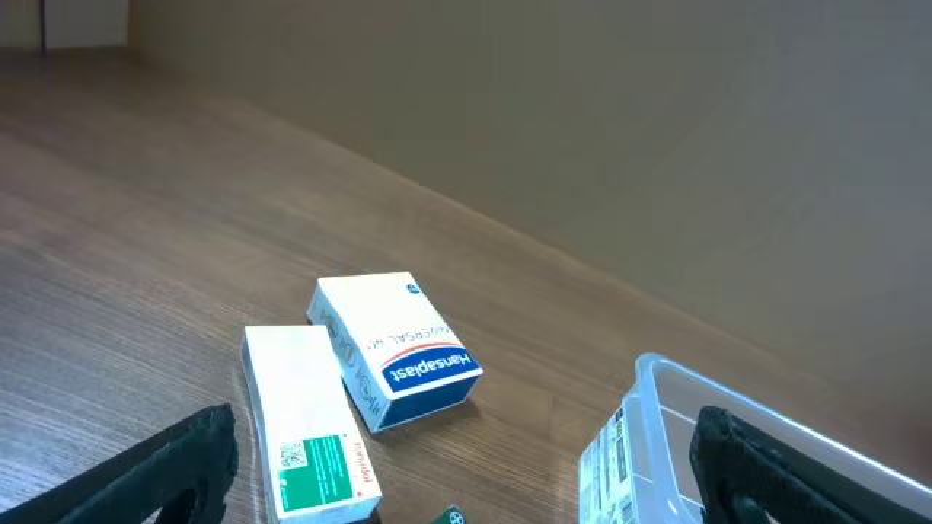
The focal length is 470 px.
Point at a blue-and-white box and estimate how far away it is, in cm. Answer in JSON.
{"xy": [412, 371], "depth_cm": 29.2}
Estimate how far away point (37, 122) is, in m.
0.410
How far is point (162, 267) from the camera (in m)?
0.334
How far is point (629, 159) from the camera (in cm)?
56.2
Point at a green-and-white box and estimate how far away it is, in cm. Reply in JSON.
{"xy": [318, 478], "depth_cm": 22.7}
